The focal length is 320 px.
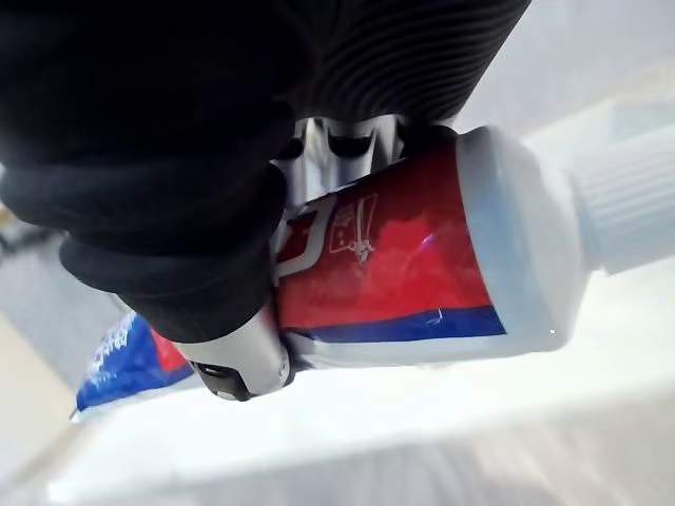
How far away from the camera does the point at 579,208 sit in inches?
2.54

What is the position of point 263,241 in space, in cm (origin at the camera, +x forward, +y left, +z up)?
(6.2, 1.3, 0.5)

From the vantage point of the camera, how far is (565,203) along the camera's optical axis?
64mm

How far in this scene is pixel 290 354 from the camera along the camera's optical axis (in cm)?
9.0

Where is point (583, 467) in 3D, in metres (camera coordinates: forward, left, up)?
(0.147, -0.121, -0.096)

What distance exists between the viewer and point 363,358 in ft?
0.263

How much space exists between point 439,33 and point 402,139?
0.129 feet

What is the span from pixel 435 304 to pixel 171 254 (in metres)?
0.051

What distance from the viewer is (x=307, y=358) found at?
0.088m

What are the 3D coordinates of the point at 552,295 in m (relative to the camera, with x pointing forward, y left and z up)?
(0.060, -0.042, -0.006)

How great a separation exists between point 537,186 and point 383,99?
3.5 centimetres

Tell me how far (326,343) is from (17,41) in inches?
2.88

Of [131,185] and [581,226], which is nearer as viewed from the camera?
[131,185]

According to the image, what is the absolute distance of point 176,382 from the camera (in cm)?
12.3

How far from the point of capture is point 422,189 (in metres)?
0.067

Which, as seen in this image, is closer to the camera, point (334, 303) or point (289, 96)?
point (289, 96)

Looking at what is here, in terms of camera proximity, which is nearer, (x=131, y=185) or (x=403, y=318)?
(x=131, y=185)

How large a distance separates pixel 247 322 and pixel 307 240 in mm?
25

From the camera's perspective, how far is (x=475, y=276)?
0.061m

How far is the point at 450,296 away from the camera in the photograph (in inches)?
2.51

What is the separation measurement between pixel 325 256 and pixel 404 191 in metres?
0.024
